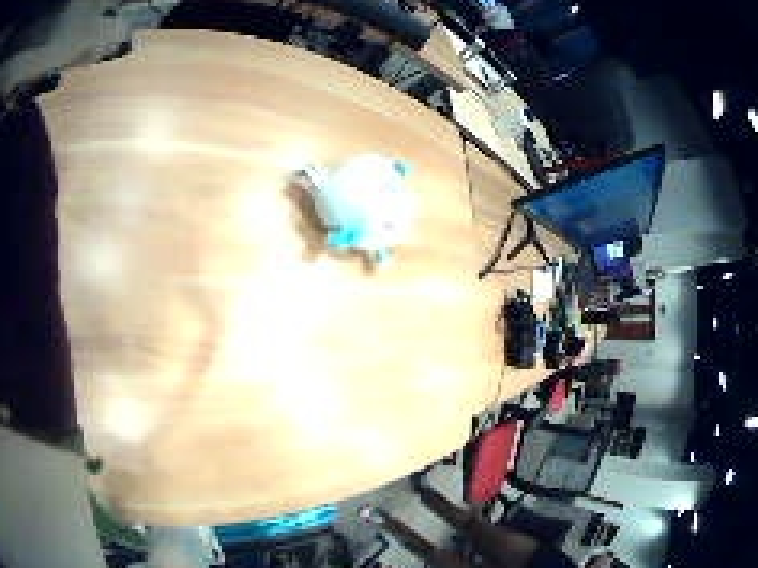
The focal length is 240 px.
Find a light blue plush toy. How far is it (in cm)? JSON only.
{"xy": [364, 203], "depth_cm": 24.0}
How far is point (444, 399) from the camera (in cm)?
40.7
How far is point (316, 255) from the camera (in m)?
0.303
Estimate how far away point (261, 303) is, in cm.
26.7
